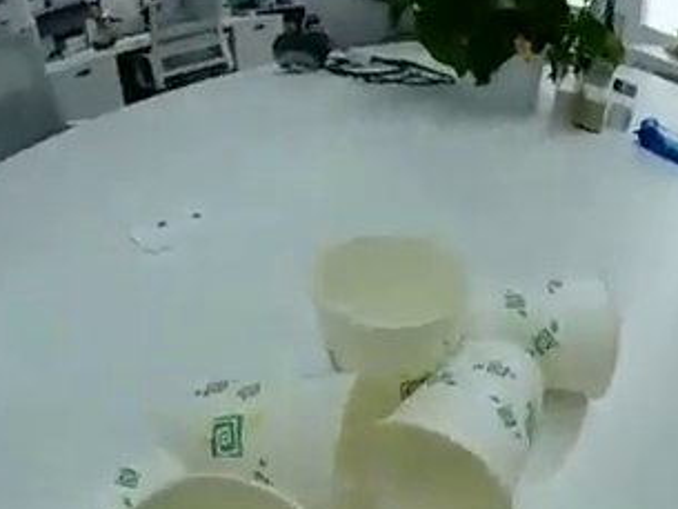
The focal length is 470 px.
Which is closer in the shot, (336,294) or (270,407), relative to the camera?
(270,407)

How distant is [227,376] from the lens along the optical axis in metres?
0.271

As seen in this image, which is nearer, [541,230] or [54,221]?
[541,230]

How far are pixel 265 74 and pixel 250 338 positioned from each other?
86.2 centimetres

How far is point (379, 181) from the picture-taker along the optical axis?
0.492m

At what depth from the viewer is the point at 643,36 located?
149.73 inches

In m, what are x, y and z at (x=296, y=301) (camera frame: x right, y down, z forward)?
(-0.030, 0.033, 0.330)

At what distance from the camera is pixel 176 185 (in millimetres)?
510

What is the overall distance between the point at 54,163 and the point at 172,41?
2.330 metres

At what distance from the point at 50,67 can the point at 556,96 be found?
273.1 cm

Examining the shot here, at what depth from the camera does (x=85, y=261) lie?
15.47 inches

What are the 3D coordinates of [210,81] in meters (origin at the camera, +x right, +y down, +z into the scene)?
(-0.294, -0.414, 1.020)

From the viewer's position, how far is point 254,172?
52.5 cm

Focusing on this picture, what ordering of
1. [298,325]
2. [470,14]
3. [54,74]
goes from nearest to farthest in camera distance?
[298,325], [470,14], [54,74]

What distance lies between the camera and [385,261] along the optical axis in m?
0.225

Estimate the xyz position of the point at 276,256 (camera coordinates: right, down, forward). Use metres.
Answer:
(-0.050, 0.001, 0.377)

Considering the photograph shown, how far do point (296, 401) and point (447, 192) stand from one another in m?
0.344

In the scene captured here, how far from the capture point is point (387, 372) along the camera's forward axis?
19.5 centimetres

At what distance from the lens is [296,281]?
350 mm

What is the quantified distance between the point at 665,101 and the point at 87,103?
2655mm

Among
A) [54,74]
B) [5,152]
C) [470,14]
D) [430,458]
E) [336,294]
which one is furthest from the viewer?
[54,74]

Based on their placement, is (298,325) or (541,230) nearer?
(298,325)

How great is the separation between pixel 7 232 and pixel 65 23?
4618mm
